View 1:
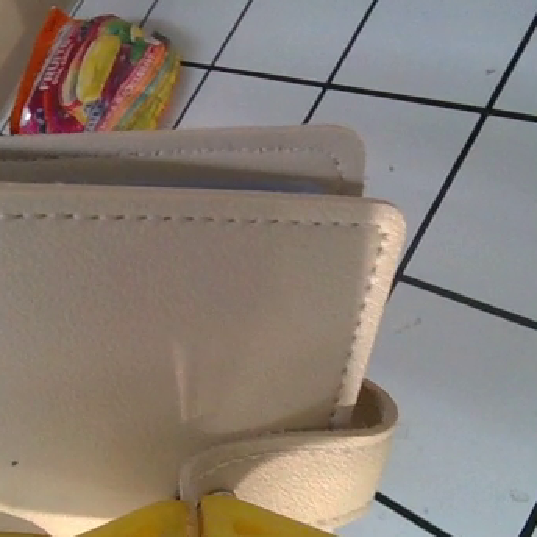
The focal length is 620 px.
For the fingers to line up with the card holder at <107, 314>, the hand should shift 11 mm left.
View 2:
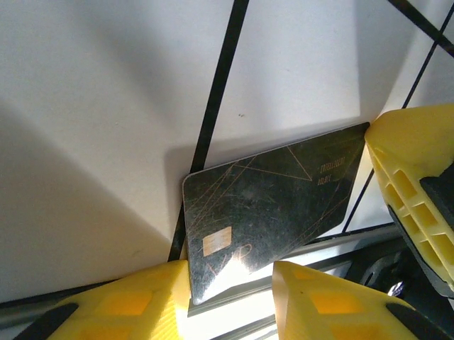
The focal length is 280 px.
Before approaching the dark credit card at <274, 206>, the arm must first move 16 mm right and 15 mm up.
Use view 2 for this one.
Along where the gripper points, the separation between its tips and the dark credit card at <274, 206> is 18 mm.
